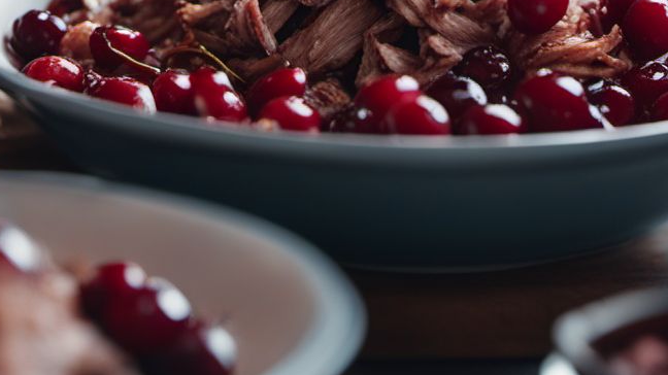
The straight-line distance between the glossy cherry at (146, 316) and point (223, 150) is 5.8 centimeters.
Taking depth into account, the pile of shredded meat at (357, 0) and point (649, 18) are 8.2 centimeters apart.
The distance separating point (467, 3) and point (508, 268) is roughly 7.6 centimeters.
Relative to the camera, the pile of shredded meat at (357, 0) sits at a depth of 58.7 centimeters.
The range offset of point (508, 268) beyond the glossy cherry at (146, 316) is 8.1 centimeters.
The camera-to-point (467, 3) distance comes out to 57.2 centimeters.
